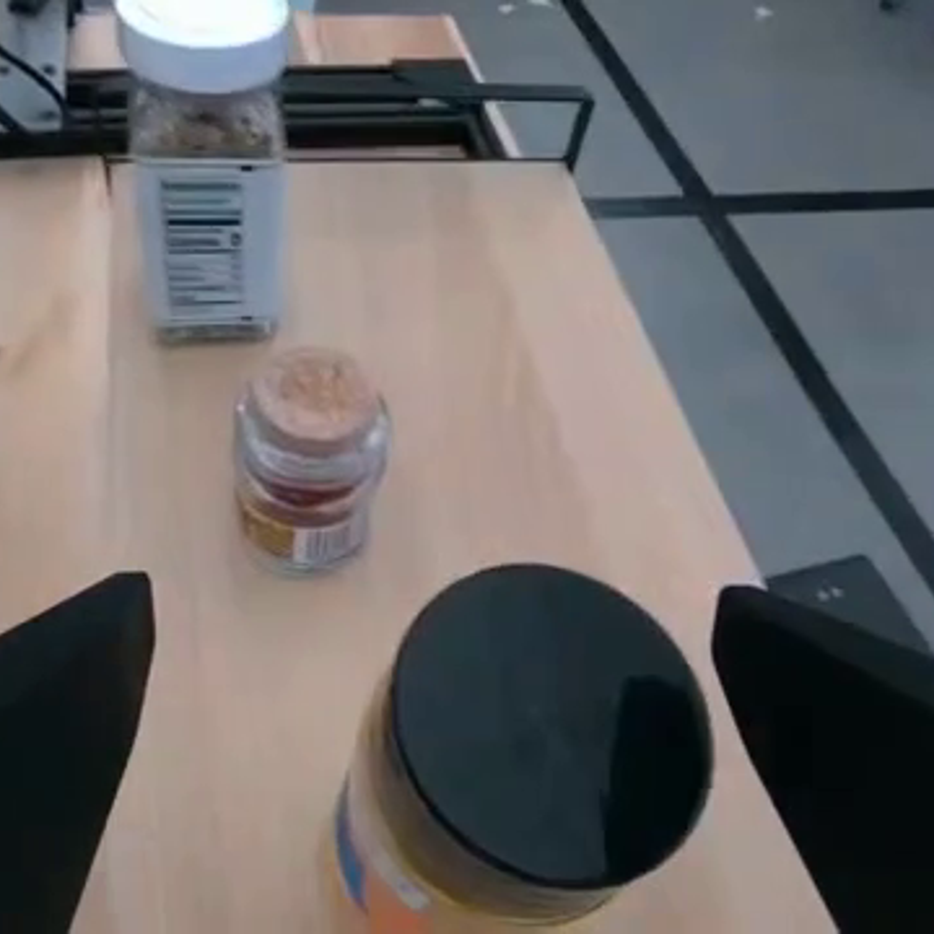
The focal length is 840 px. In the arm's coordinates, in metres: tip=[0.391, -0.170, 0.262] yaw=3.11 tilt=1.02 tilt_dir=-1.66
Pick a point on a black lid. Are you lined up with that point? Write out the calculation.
Black lid: at (525, 753)
Going straight down, the gripper lands at: (430, 646)
Gap right in the picture ≈ 0.011 m
Gap up in the picture ≈ -0.015 m
Picture right, in the arm's axes = (cos(yaw), sin(yaw)) = (cos(3.11), sin(3.11)) = (-1.000, 0.032)
Picture up, in the arm's axes = (-sin(yaw), cos(yaw)) = (-0.032, -1.000)
Move = gap right × picture right + gap up × picture up = 0.011 × (-1.000, 0.032) + (-0.015) × (-0.032, -1.000) = (-0.011, 0.015) m
Target = tip + move = (0.391, -0.170) + (-0.011, 0.015) = (0.380, -0.155) m
Distance to move = √((-0.011)² + 0.015²) = 0.019 m
Lined up (within 0.02 m)? 0.019 < 0.02, so yes
